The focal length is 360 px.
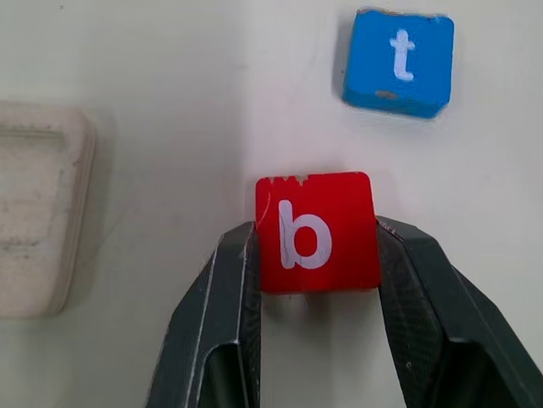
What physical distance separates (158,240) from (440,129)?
0.094 metres

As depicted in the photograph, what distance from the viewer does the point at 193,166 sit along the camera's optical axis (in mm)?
111

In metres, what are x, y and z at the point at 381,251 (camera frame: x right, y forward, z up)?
(0.027, 0.090, -0.012)

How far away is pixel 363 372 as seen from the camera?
0.318 ft

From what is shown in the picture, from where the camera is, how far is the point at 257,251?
9.0 centimetres

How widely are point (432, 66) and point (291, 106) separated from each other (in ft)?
0.147

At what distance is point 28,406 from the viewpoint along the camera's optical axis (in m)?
0.091

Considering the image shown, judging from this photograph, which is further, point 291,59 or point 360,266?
point 291,59

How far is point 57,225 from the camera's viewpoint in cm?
9.5

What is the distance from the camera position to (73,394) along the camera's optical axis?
92 millimetres

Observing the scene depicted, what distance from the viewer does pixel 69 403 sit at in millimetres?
92

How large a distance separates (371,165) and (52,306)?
98 millimetres

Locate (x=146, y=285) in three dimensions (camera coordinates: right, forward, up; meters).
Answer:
(-0.035, 0.100, -0.023)

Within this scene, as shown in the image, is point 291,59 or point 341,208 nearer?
point 341,208

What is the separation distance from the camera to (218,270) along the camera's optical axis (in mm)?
72

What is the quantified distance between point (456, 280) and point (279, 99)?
3.04 inches

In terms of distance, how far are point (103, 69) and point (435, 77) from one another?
0.105m

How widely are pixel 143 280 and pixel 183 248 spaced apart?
0.046ft

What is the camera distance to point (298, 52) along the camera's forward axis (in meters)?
0.122

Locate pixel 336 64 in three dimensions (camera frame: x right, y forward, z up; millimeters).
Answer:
(22, 121, 47)

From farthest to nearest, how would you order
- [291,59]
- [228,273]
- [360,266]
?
[291,59] → [360,266] → [228,273]

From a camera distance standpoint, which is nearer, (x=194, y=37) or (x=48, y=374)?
(x=48, y=374)

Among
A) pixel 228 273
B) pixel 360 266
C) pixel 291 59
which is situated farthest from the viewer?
pixel 291 59
